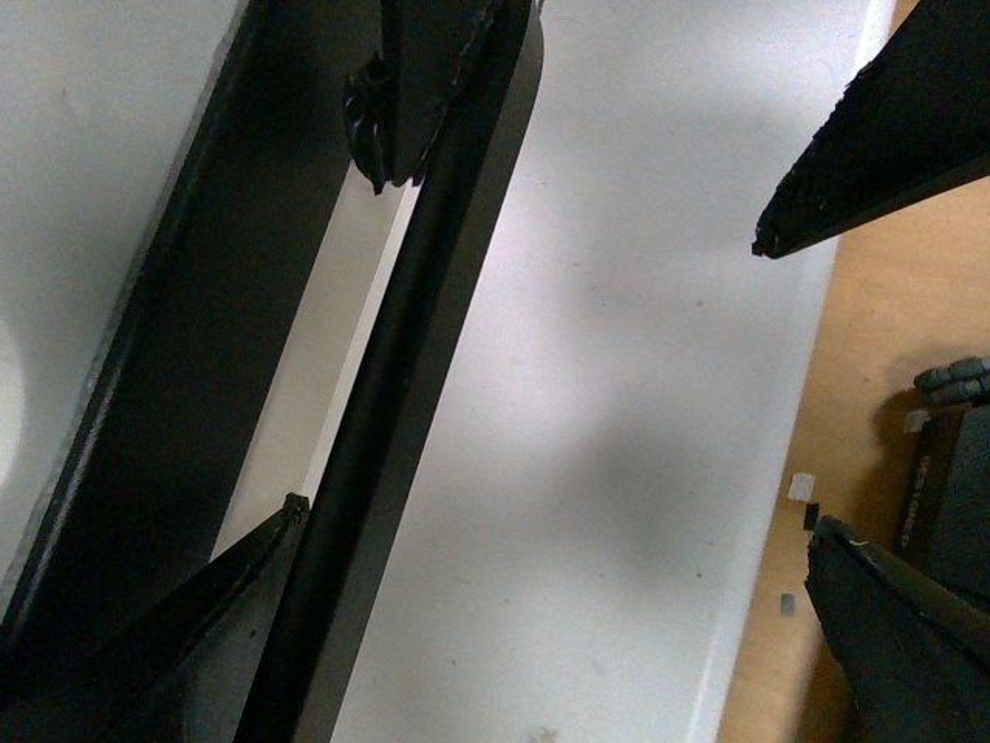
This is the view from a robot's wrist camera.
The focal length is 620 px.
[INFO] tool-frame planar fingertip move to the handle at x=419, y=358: Left by 19 mm, up by 28 mm.
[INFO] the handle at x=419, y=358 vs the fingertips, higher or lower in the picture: Higher.
